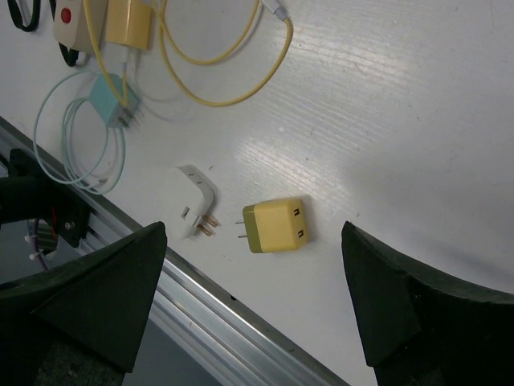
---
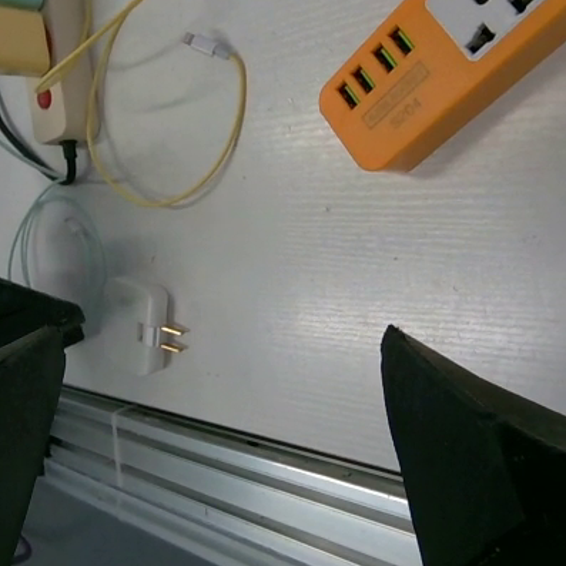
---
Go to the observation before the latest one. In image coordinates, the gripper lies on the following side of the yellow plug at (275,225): left.
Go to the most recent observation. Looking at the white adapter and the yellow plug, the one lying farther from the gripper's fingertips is the yellow plug.
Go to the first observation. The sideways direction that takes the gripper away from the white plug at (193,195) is right.
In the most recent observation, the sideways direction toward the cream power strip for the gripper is left.
